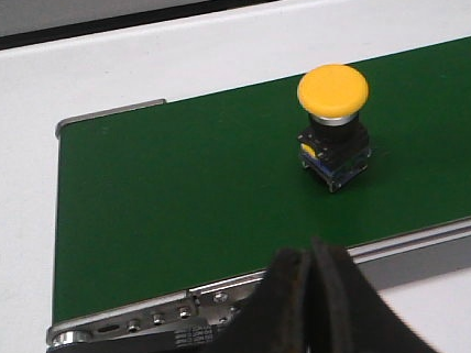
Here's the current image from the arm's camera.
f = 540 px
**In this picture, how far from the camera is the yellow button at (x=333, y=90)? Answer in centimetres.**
29 cm

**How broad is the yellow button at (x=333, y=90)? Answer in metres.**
0.04 m

